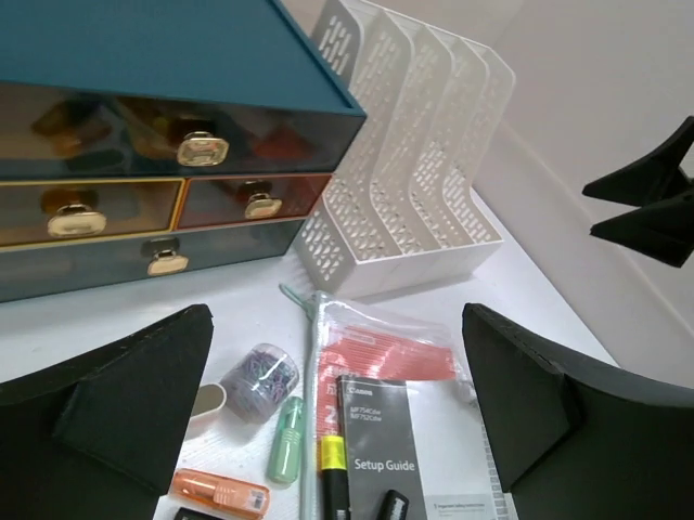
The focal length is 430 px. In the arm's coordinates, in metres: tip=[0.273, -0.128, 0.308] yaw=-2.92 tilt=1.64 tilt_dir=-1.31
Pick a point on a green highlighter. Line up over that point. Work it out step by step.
Green highlighter: at (285, 457)
Where the gripper would land: (181, 511)
Offset right in the image ~ 0.082 m
Offset up in the image ~ 0.052 m
Image right, in the arm's axes = (cos(yaw), sin(yaw)) = (cos(-2.92), sin(-2.92)) = (-0.976, -0.220)
Image up, in the arm's axes = (-sin(yaw), cos(yaw)) = (0.220, -0.976)
Move = offset right * image right + offset up * image up = 0.082 * (-0.976, -0.220) + 0.052 * (0.220, -0.976) = (-0.069, -0.069) m
Target = tip + move = (0.273, -0.128) + (-0.069, -0.069) = (0.204, -0.197) m
Length of the move = sqrt((-0.069)**2 + (-0.069)**2) = 0.098 m
Lined up to begin with (within 0.02 m)? 0.098 >= 0.02, so no
